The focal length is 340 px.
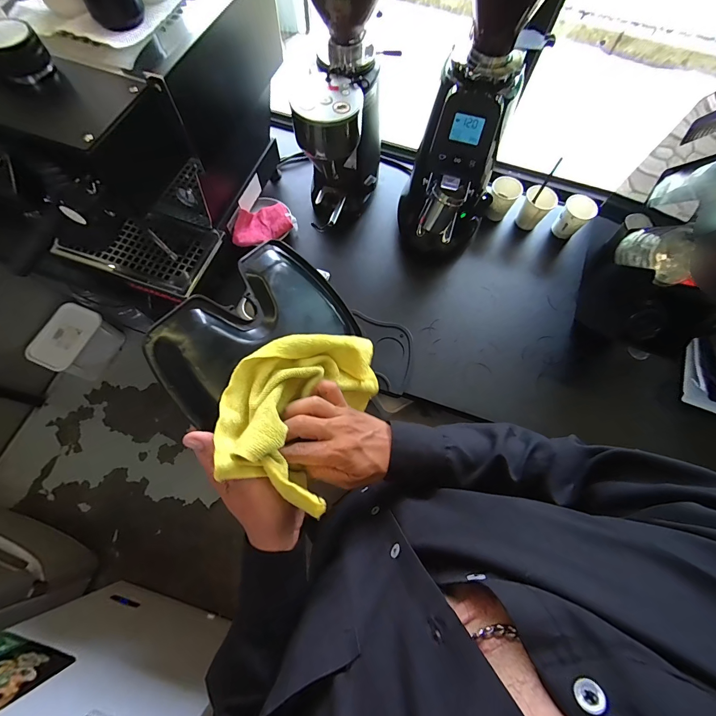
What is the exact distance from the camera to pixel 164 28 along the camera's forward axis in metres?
0.49

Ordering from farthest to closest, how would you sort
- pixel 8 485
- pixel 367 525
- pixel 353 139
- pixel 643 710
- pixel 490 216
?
1. pixel 8 485
2. pixel 490 216
3. pixel 353 139
4. pixel 367 525
5. pixel 643 710

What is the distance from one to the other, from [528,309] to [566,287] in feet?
0.37

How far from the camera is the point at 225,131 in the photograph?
2.125ft

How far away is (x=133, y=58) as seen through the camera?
46.0 cm

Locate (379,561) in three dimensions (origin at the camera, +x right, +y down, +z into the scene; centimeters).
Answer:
(2.0, 17.9, 30.3)

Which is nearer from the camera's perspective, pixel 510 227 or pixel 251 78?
pixel 251 78

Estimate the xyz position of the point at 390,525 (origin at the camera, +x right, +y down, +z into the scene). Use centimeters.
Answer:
(3.3, 16.8, 34.4)

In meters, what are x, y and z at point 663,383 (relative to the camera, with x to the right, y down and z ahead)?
(0.638, 0.052, 0.707)

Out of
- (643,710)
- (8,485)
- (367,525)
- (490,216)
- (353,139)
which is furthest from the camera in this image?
(8,485)

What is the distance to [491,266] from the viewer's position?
80.1 cm

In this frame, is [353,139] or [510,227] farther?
[510,227]

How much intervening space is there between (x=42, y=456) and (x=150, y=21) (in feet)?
5.78

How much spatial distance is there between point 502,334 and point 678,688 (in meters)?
0.64

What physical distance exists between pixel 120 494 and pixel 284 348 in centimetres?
155.9

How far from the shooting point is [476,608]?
21.3 cm

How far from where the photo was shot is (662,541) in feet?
0.70

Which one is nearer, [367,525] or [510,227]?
[367,525]

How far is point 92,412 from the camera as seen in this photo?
1579mm

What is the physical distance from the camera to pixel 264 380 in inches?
13.95

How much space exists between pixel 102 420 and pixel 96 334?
1.292 feet

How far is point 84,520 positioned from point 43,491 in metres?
0.23

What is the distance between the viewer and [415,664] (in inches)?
7.75
